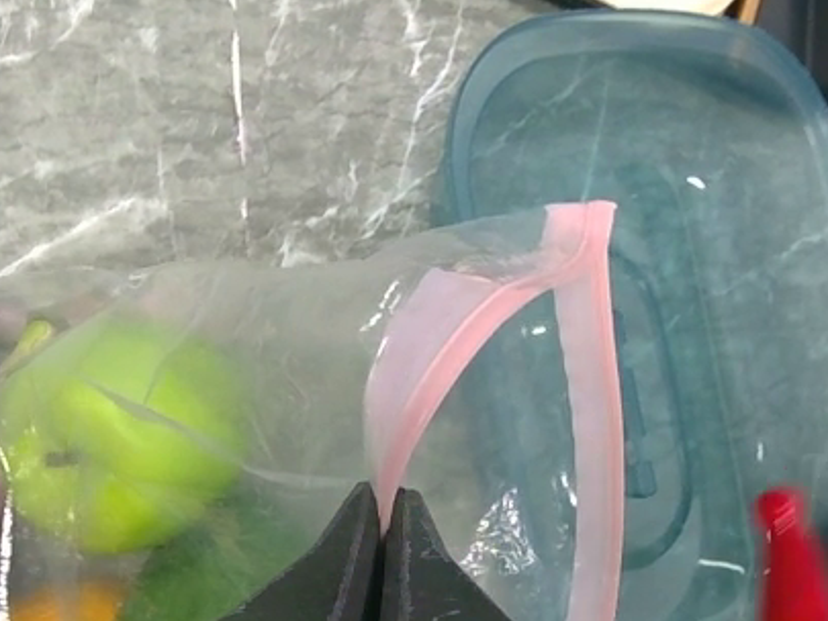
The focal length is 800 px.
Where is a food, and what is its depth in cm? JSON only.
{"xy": [121, 419], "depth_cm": 26.3}
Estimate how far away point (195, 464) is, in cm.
27.2
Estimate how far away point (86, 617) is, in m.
0.272
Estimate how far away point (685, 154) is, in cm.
48.2
